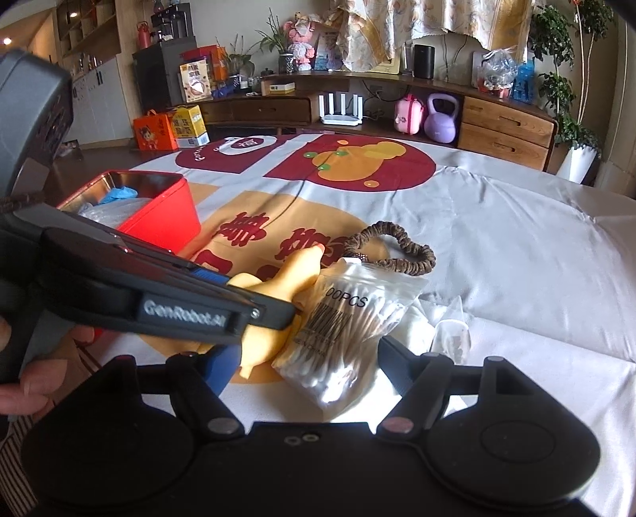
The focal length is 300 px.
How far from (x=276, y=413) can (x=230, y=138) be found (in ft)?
1.683

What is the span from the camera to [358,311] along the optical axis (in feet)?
0.556

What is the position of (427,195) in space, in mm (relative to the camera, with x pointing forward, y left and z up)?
(327, -138, 90)

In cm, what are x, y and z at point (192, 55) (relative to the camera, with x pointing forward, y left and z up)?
(168.8, 91.1, 165.1)

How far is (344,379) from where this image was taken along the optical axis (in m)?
0.145

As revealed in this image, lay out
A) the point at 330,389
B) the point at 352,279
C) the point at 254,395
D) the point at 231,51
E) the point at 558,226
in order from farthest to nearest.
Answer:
the point at 231,51 → the point at 558,226 → the point at 352,279 → the point at 254,395 → the point at 330,389

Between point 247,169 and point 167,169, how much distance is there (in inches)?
6.40

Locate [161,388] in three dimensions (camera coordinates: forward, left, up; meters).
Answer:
(0.077, 0.046, -0.036)

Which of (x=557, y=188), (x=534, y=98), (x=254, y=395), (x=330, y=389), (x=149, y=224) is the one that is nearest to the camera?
(x=330, y=389)

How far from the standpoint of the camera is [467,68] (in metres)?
1.242

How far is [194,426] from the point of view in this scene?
5.6cm

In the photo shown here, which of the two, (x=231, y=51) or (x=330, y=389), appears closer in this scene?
(x=330, y=389)

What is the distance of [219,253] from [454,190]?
28.8 cm

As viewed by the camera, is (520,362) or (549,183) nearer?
(520,362)

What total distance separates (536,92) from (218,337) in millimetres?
1893

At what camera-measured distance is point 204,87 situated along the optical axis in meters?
1.789

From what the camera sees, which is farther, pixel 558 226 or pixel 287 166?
pixel 287 166

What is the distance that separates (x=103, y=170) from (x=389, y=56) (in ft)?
7.639

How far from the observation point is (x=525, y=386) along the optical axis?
66 mm

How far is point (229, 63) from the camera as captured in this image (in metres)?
1.770

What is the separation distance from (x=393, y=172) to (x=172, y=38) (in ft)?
7.777

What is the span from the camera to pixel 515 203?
31.4 cm

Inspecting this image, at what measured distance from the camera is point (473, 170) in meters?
0.382
